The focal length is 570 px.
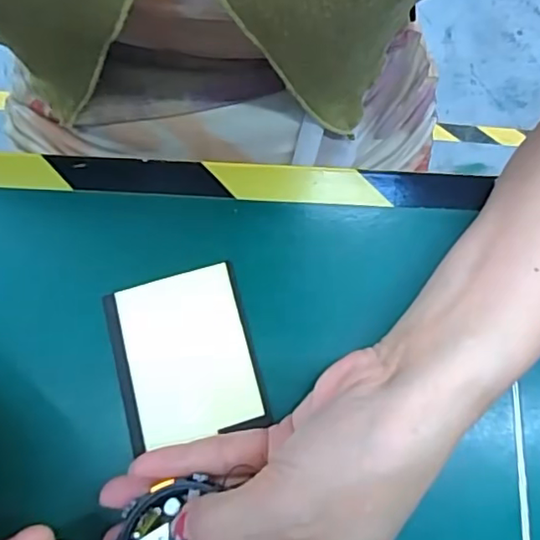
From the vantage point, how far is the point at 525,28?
1.152m

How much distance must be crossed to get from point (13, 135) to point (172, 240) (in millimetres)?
284

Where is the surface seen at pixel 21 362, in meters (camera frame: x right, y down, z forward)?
(-0.103, 0.038, 0.264)

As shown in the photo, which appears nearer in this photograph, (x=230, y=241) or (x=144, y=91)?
(x=230, y=241)

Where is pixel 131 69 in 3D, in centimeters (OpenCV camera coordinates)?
(-8.4, -12.7, 36.8)

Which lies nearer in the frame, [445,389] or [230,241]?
[445,389]

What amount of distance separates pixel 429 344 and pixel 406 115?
30.2cm

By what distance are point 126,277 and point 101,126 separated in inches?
6.34

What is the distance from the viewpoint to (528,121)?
1.108 metres

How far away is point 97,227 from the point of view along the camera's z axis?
279 millimetres

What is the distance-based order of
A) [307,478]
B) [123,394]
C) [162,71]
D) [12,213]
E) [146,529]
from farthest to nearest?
[162,71]
[12,213]
[123,394]
[146,529]
[307,478]

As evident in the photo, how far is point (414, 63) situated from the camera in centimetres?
44.5

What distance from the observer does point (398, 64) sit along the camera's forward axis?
1.403ft

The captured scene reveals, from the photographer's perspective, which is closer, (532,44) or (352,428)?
(352,428)

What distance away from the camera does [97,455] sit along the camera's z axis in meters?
0.250

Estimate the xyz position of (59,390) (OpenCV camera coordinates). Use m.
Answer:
(-0.086, 0.050, 0.259)

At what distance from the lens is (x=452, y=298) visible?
0.209 metres

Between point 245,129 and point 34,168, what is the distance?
13.7 centimetres

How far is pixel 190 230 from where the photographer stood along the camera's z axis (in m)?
0.275

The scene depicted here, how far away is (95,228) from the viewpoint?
27.9cm

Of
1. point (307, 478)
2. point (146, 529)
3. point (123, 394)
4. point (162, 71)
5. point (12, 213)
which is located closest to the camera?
point (307, 478)

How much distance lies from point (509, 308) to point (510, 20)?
47.32 inches

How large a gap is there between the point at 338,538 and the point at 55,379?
14.1 cm
